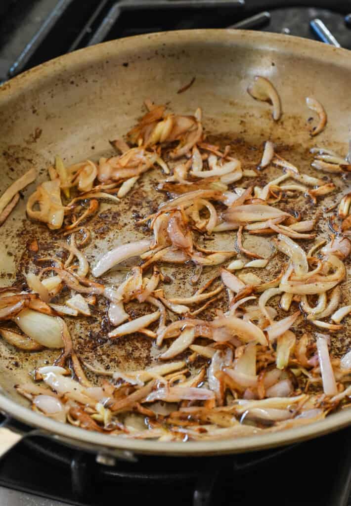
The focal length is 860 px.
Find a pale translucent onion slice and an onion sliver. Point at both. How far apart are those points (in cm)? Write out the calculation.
Pale translucent onion slice: at (270, 403), depth ~ 54.7 cm
Onion sliver: at (180, 394), depth ~ 55.7 cm
Offset in the image plane ~ 5.8 cm
Depth offset = 55.7 - 54.7 = 1.0 cm
Total distance = sqrt(offset in the image plane**2 + depth offset**2) = sqrt(5.8**2 + 1.0**2) = 5.9 cm
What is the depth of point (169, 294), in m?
0.63
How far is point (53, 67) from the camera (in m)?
0.73
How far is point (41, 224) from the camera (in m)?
0.69
